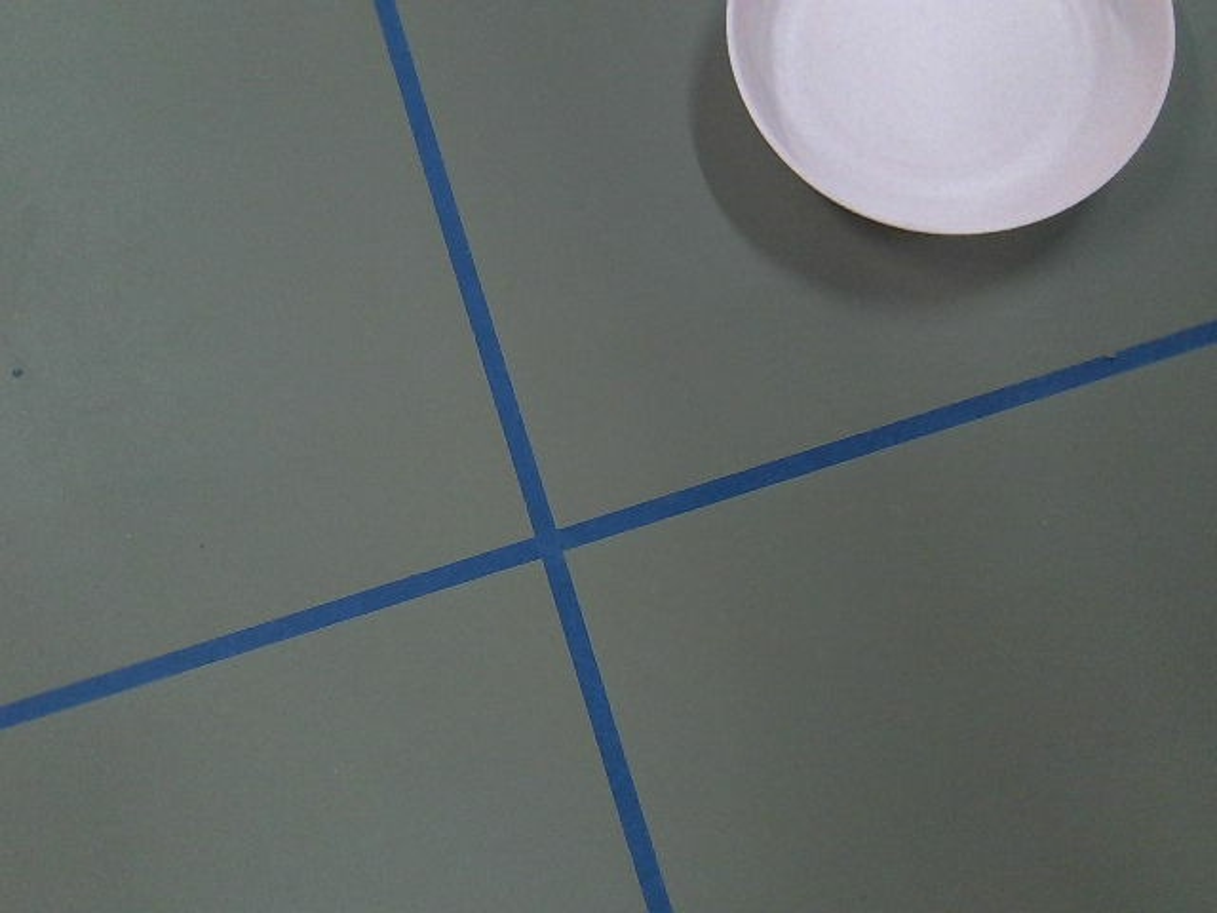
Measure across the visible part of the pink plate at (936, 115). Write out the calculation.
Actual span: about 17.7 cm
Edge pixels: (753, 116), (1157, 116)
Span in the image = 1157 - 753 = 404 px
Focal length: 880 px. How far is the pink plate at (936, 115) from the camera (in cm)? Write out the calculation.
Distance from the camera = focal length * actual span / span in the image = 880 * 17.7 / 404 = 38.6 cm
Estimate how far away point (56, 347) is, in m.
0.422
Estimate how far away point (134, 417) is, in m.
0.417
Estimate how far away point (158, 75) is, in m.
0.435
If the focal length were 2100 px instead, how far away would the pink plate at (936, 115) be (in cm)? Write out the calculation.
Distance from the camera = focal length * actual span / span in the image = 2100 * 17.7 / 404 = 92.0 cm
